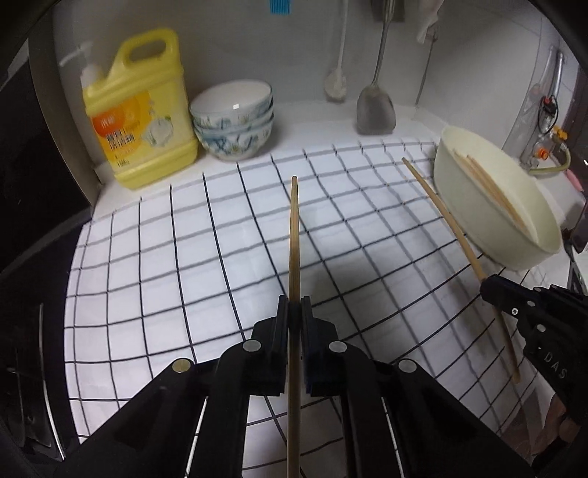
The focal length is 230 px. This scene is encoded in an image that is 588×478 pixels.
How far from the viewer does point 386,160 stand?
1.050 ft

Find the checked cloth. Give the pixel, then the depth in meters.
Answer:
[184, 257], 0.215 meters

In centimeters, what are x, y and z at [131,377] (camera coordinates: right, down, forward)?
(-14.7, 11.9, 13.9)

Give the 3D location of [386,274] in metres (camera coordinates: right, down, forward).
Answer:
(0.093, 0.029, 0.213)

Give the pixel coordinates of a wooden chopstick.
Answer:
[294, 235]

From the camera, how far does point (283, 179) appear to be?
0.28m

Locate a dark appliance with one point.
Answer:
[33, 184]

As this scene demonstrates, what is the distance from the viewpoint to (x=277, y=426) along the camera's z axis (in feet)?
0.43

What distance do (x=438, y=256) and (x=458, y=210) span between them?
81 mm

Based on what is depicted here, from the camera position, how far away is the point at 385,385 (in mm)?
66

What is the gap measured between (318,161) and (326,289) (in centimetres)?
18.3

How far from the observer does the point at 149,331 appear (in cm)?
16.7

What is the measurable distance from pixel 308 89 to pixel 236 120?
20.5 cm

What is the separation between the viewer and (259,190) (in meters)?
0.27

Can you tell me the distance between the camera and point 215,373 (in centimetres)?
6.3

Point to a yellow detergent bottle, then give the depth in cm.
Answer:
(136, 121), 19.9 cm

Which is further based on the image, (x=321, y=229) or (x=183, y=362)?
(x=321, y=229)

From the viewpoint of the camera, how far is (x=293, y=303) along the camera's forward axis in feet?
0.39

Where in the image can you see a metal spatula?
(375, 107)

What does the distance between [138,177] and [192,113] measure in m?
0.12

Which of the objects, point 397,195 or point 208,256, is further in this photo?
point 397,195

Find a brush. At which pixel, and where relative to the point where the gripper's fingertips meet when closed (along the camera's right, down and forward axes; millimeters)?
[336,85], offset (81, -339, 212)
